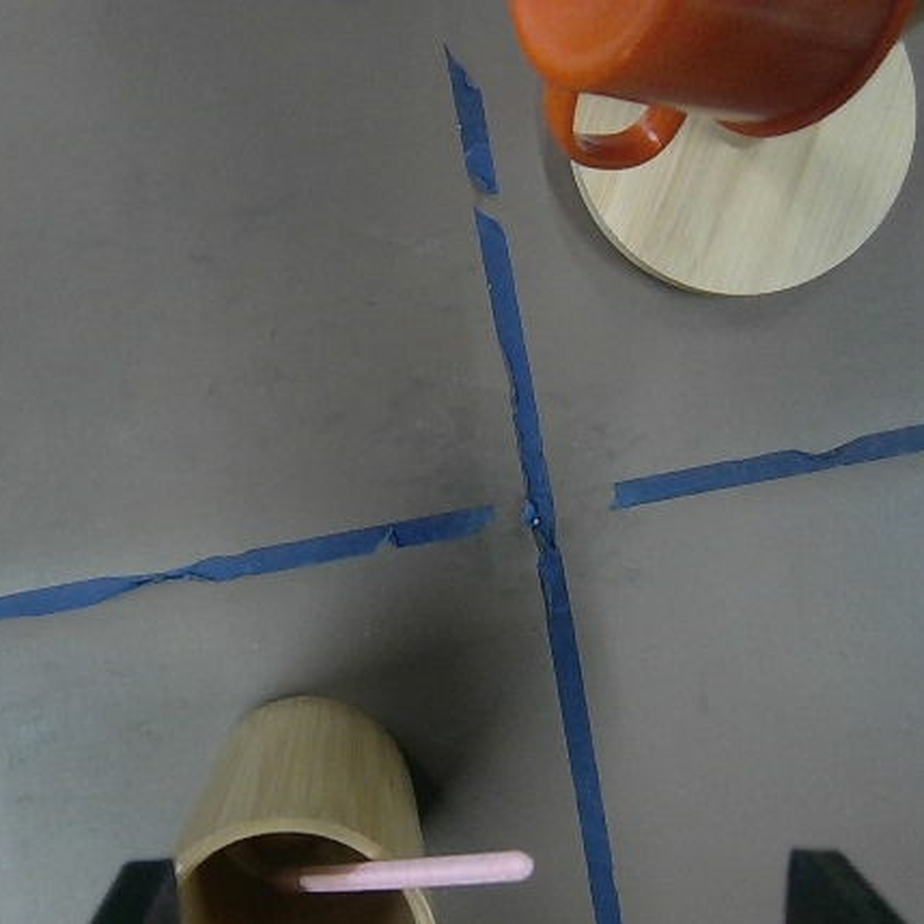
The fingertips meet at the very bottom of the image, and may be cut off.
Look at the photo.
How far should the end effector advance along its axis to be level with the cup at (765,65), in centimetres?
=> roughly 8 cm
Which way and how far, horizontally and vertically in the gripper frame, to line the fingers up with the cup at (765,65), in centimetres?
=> 7 cm to the right; 16 cm up
